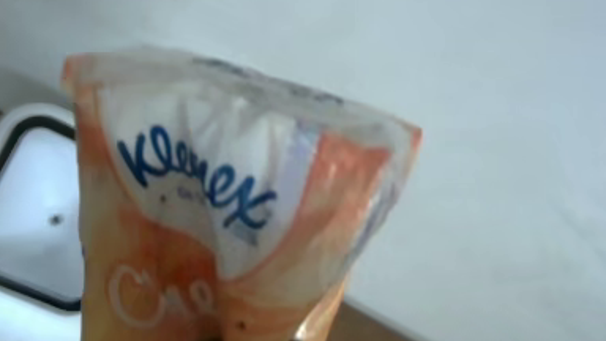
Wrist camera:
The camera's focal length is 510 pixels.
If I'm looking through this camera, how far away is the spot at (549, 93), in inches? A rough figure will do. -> Close to 9 in.
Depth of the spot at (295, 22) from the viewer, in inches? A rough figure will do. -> Roughly 9 in.
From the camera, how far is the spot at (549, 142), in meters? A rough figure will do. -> I'd say 0.25 m.
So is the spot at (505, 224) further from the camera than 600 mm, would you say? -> No
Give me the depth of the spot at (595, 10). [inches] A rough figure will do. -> Somewhere near 8 in.
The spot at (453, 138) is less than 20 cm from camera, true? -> No
